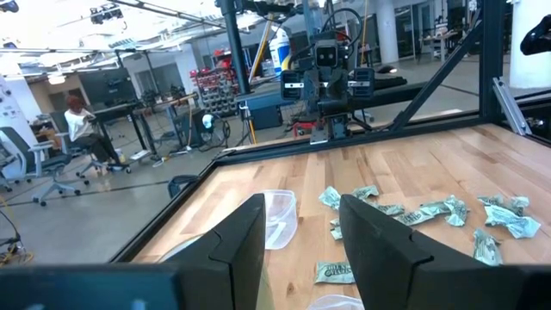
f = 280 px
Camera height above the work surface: 23.5 cm
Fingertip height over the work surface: 17.3 cm
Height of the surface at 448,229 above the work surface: 0.0 cm
